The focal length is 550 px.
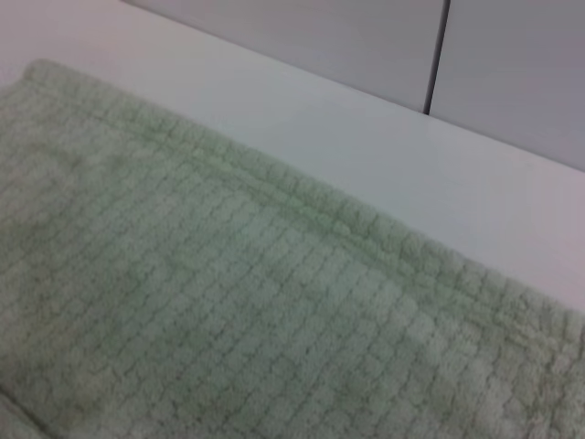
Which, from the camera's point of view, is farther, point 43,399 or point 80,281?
point 80,281

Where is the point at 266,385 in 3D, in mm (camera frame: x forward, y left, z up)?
(208, 12, -62)

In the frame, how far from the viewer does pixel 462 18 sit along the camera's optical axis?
0.905 ft

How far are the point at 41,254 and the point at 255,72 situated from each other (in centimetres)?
17.6

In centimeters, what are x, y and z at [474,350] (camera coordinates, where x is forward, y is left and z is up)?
(21.5, -6.8, -5.0)

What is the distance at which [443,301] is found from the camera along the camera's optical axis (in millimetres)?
229

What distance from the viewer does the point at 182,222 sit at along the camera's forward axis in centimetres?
26.1

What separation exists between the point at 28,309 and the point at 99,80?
15.1cm

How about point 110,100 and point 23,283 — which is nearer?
point 23,283

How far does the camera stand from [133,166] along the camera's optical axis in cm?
28.6

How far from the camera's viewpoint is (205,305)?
0.759 ft

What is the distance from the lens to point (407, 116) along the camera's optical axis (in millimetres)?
322

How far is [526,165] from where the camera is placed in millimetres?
292

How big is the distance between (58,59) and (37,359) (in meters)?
0.225

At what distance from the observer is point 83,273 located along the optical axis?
0.794 ft

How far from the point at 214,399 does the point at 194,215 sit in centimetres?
9.2

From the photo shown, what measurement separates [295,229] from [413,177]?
0.072 meters

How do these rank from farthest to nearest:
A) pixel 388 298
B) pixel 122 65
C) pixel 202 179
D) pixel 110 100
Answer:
1. pixel 122 65
2. pixel 110 100
3. pixel 202 179
4. pixel 388 298

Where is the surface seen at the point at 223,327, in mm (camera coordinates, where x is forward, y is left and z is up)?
(224, 30, -43)

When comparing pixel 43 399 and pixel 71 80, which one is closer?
pixel 43 399

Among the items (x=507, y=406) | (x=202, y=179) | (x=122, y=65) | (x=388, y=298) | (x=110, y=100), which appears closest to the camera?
(x=507, y=406)

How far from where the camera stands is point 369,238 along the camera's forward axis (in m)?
0.250

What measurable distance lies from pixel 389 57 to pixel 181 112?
0.124 meters
